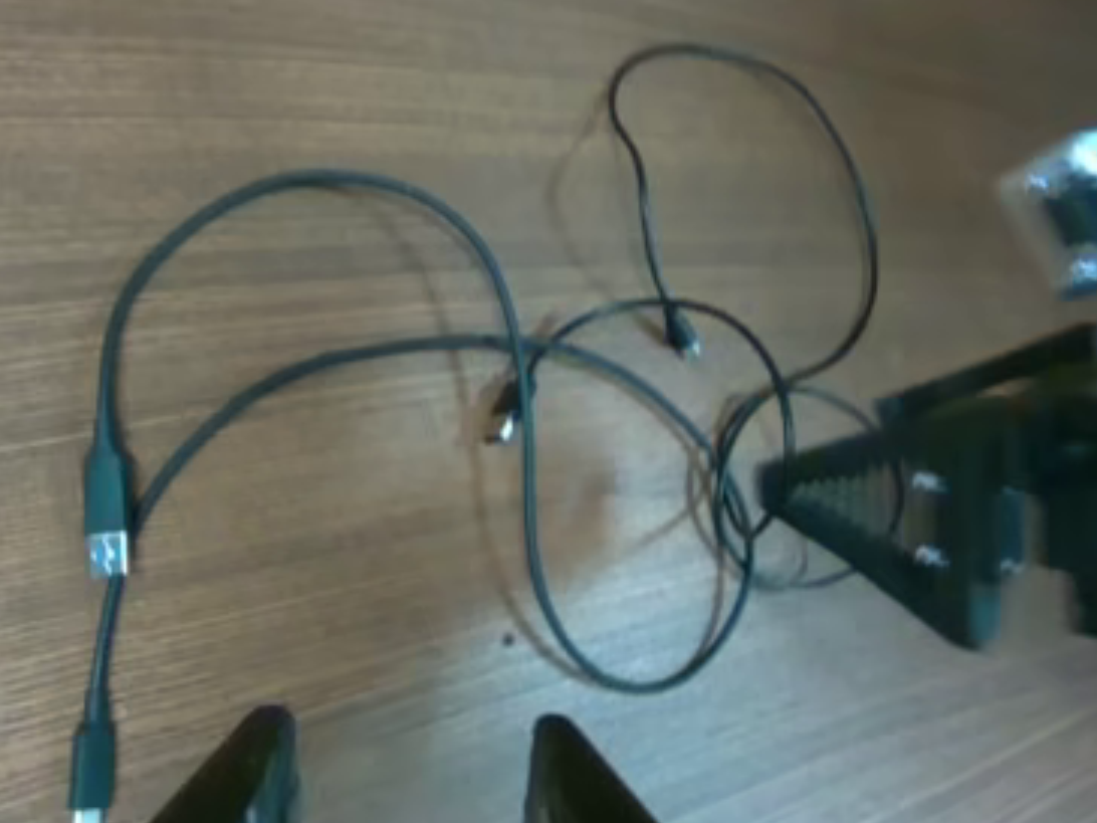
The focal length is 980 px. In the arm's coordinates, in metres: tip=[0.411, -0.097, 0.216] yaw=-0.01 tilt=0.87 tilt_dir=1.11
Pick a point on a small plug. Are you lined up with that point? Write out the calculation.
Small plug: at (91, 782)
Where the gripper would land if it went straight down: (66, 725)
Gap right in the picture ≈ 0.008 m
Gap up in the picture ≈ -0.016 m
Picture right, in the arm's axes = (cos(yaw), sin(yaw)) = (cos(-0.01), sin(-0.01)) = (1.000, -0.010)
Picture up, in the arm's axes = (-sin(yaw), cos(yaw)) = (0.010, 1.000)
Move = gap right · picture right + gap up · picture up = 0.008 · (1.000, -0.010) + (-0.016) · (0.010, 1.000) = (0.008, -0.016) m
Target = tip + move = (0.411, -0.097) + (0.008, -0.016) = (0.419, -0.113) m
Length of the move = √(0.008² + (-0.016)²) = 0.018 m
Lined up (within 0.02 m)? 0.018 < 0.02, so yes
